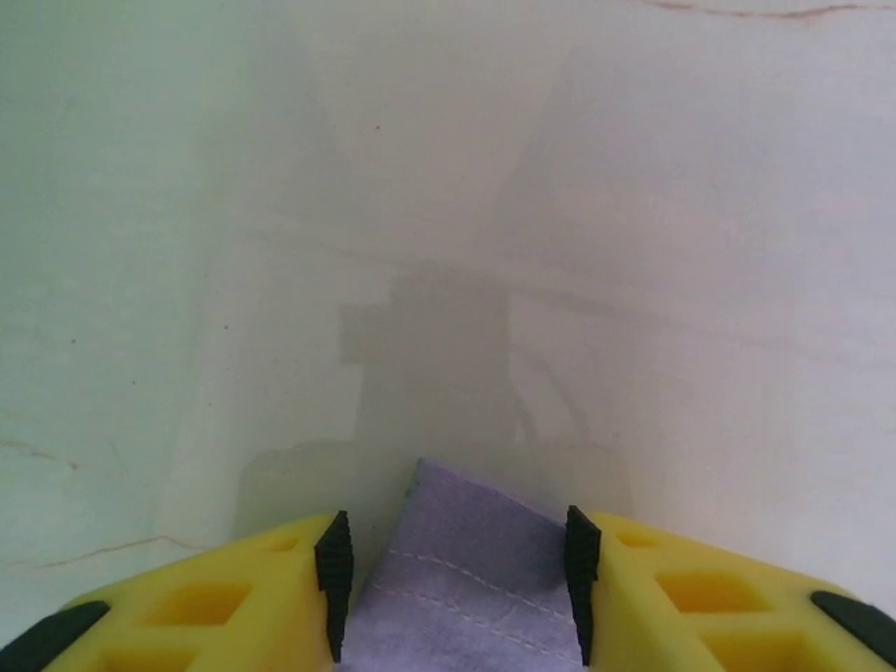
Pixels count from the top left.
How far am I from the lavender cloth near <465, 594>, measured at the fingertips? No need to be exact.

Around 0.01 meters to the lavender cloth near <465, 594>.

